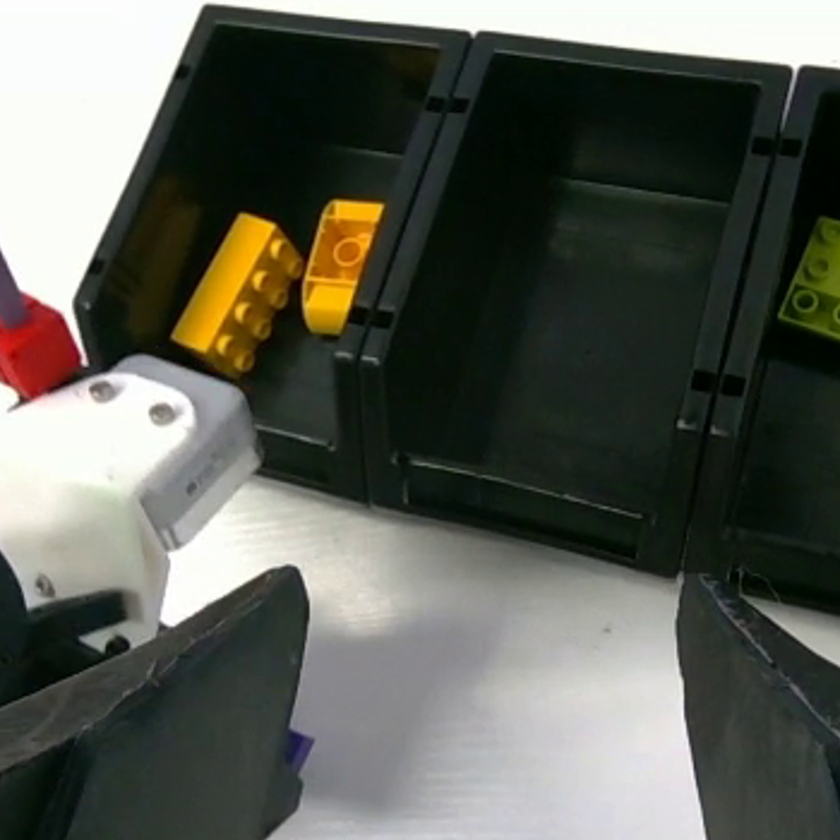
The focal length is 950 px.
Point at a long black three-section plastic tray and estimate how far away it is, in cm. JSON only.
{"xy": [526, 512], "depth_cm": 33.9}
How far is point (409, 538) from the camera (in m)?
0.383
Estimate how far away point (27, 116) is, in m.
0.490
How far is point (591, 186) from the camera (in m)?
0.412
